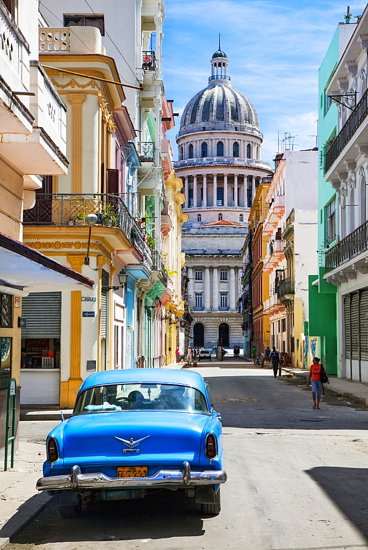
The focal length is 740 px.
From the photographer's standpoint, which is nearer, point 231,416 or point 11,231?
point 11,231

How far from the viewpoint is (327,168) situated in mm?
29875

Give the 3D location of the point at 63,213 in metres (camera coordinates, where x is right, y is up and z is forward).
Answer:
(-3.05, 1.56, 18.59)

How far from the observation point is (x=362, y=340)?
88.0 feet

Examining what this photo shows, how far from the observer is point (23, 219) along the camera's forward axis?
18.6m

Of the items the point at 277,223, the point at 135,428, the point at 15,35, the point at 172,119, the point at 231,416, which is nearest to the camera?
the point at 135,428

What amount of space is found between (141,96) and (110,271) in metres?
10.2

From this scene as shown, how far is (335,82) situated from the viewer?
28.9m

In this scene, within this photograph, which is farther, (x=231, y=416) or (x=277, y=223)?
(x=277, y=223)

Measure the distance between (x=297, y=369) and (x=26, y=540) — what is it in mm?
37533

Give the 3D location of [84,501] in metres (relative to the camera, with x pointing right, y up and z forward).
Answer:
(-1.05, -2.38, 7.72)

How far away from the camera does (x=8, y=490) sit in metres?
8.57

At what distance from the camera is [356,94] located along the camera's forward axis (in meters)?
26.6

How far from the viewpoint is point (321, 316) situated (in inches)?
1298

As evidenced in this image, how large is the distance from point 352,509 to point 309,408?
11.8 metres

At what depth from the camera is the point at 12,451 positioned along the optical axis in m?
9.88

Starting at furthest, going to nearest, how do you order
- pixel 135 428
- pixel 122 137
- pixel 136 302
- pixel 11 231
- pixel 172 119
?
pixel 172 119, pixel 136 302, pixel 122 137, pixel 11 231, pixel 135 428

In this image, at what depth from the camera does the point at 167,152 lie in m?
39.1

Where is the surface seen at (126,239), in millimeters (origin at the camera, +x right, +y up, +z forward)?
(-1569, 969, 20078)

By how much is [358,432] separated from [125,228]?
955 cm

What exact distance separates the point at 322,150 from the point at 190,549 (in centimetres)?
2948

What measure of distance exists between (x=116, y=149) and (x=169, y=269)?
24460 millimetres

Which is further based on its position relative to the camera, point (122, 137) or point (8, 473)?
point (122, 137)
